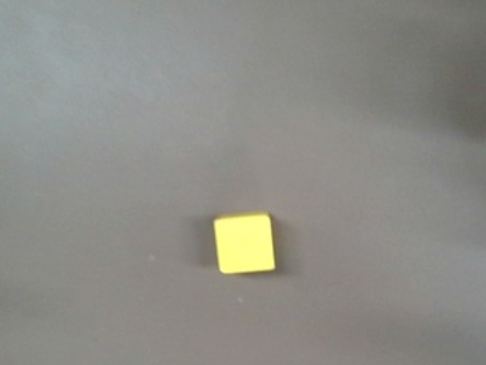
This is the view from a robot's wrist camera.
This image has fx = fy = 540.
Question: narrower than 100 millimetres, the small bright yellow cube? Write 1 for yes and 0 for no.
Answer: 1

